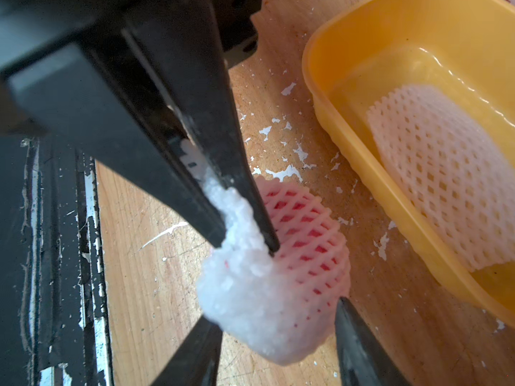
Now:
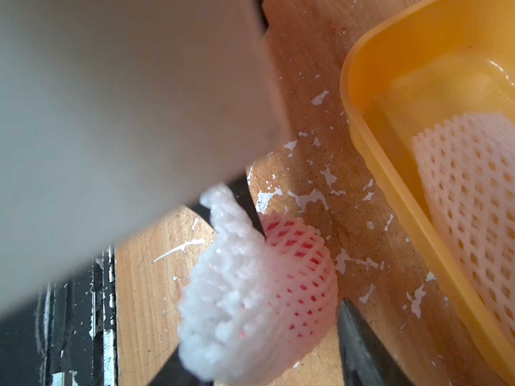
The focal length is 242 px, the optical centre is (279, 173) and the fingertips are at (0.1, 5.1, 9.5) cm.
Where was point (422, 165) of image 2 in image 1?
[375, 132]
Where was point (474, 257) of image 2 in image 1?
[420, 196]
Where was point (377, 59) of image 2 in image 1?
[332, 48]
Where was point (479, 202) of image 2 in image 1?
[420, 152]
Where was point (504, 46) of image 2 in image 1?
[432, 38]
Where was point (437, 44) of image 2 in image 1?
[381, 37]
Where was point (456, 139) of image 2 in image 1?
[398, 106]
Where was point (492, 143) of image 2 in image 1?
[425, 105]
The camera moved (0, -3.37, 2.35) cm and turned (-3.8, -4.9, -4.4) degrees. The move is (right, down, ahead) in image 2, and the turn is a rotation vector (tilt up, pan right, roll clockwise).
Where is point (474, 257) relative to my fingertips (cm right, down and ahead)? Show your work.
Match in image 1: (420, 196)
Lens distortion: small
Without the rotation = (420, 196) rotated by (3.8, 4.9, 4.4) degrees = (447, 193)
Shift in y = 193 − 257 = -64 px
Pixels from centre = 193 − 173 = 20 px
Depth = (focal length × move down − pixels from centre × move ahead) / shift = (242 × (-3.37) − 20 × 2.35) / (-64) = (-815.54 − 47) / (-64) = -862.54 / (-64) = 13.5 cm
Right of the camera ≈ 10.9 cm
Down from the camera ≈ 4.4 cm
From the fingertips = (right, down, depth) − fingertips = (10.9, 4.4, 13.5) − (0.1, 5.1, 9.5) = (10.8, -0.7, 4.0) cm
Is that point where the fingertips would close? no
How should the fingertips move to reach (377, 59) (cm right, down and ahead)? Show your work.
Match in image 1: (332, 48)
Lens distortion: small, but non-square pixels can throw off triangulation
Depth ≈ 18.5 cm
Right of the camera ≈ 7.5 cm
Down from the camera ≈ -8.2 cm
From the fingertips = (right, down, depth) − fingertips = (7.5, -8.2, 18.5) − (0.1, 5.1, 9.5) = (7.4, -13.3, 9.0) cm
Is that point where the fingertips would close? no
